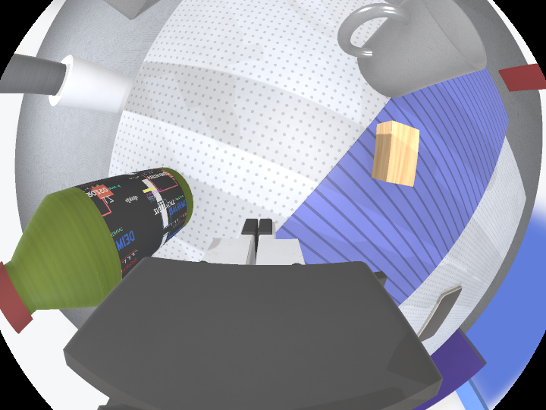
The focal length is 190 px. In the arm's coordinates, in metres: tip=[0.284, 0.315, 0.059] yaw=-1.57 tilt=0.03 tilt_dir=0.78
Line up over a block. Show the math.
Block: at (396, 153)
Where the gripper would land: (263, 210)
Gap right in the image ≈ 0.111 m
Gap up in the image ≈ 0.059 m
Image right, in the arm's axes = (cos(yaw), sin(yaw)) = (cos(-1.57), sin(-1.57)) = (0.001, -1.000)
Image up, in the arm's axes = (-sin(yaw), cos(yaw)) = (1.000, 0.001)
Move = gap right × image right + gap up × image up = 0.111 × (0.001, -1.000) + 0.059 × (1.000, 0.001) = (0.059, -0.111) m
Target = tip + move = (0.284, 0.315) + (0.059, -0.111) = (0.343, 0.204) m
Length of the move = √(0.059² + (-0.111)²) = 0.126 m
Lined up before moving (within 0.02 m)? 0.126 ≥ 0.02, so no
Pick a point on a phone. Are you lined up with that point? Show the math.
Phone: at (439, 313)
Where the gripper would land: (263, 210)
Gap right in the image ≈ 0.337 m
Gap up in the image ≈ -0.210 m
Image right, in the arm's axes = (cos(yaw), sin(yaw)) = (cos(-1.57), sin(-1.57)) = (0.001, -1.000)
Image up, in the arm's axes = (-sin(yaw), cos(yaw)) = (1.000, 0.001)
Move = gap right × image right + gap up × image up = 0.337 × (0.001, -1.000) + (-0.210) × (1.000, 0.001) = (-0.210, -0.337) m
Target = tip + move = (0.284, 0.315) + (-0.210, -0.337) = (0.074, -0.022) m
Length of the move = √((-0.210)² + (-0.337)²) = 0.397 m
Lined up (within 0.02 m)? 0.397 ≥ 0.02, so no
